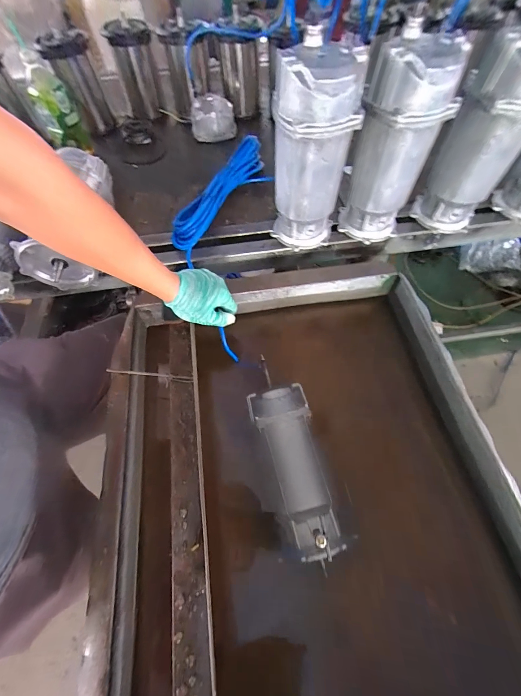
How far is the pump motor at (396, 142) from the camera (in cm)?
53.1
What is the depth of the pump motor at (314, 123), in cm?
52.9
